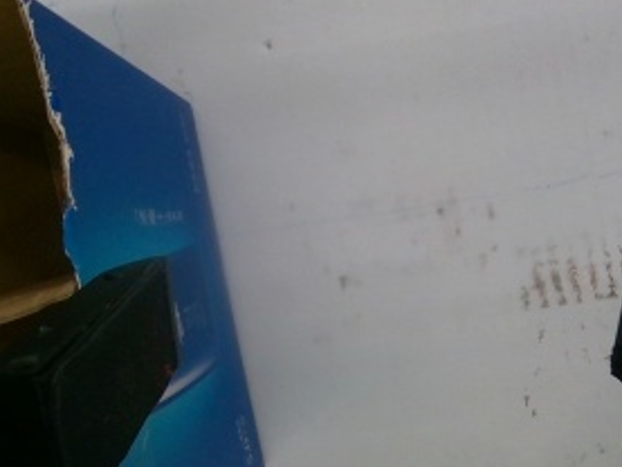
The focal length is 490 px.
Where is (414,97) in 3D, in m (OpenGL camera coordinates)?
(0.065, 0.085, -0.303)

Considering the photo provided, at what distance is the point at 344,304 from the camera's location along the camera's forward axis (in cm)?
31.6

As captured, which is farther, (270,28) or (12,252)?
(270,28)

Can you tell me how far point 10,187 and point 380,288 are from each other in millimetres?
222

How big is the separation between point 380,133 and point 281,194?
0.073 m

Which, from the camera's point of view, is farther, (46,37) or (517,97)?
(517,97)

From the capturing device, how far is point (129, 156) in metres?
0.212

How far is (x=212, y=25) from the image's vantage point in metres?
0.313

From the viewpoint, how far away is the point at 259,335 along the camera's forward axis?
323 millimetres

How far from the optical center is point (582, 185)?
11.63 inches

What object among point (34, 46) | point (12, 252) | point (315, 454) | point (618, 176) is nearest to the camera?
point (34, 46)

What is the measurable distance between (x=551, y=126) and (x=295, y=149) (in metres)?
0.161

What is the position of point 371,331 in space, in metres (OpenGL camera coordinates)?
(0.040, -0.064, -0.316)

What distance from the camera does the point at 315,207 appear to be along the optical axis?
1.029ft

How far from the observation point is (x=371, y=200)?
0.310m

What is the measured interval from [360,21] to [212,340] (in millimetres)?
212

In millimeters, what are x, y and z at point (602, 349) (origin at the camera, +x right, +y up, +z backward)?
(190, -75, -301)

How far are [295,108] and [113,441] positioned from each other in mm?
262

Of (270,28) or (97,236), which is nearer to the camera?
(97,236)

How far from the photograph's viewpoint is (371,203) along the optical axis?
31.0 centimetres

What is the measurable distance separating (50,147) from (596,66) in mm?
343

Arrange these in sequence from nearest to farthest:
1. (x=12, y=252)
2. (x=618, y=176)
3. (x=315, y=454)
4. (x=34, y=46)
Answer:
(x=34, y=46), (x=12, y=252), (x=618, y=176), (x=315, y=454)

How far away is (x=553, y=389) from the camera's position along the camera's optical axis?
0.306 meters
